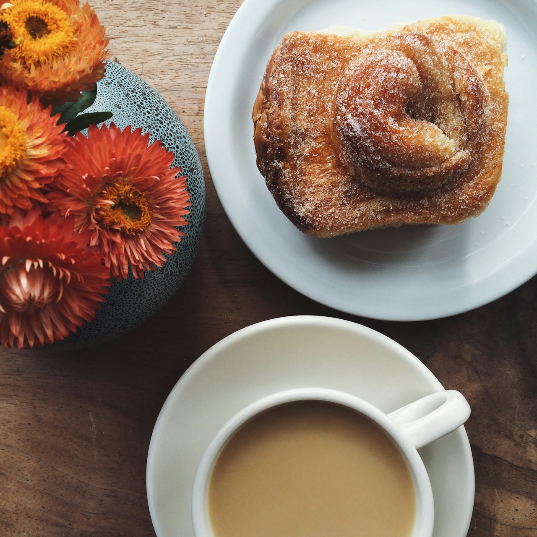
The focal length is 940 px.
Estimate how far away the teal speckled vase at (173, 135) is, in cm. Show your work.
Edges: (112, 60), (67, 350)
True span ≈ 12.0 cm
Apparent span = √((112 − 67)² + (350 − 60)²) = 293 px
Distance from the camera = focal length × true span / apparent span = 940 × 12.0 / 293 = 38.5 cm
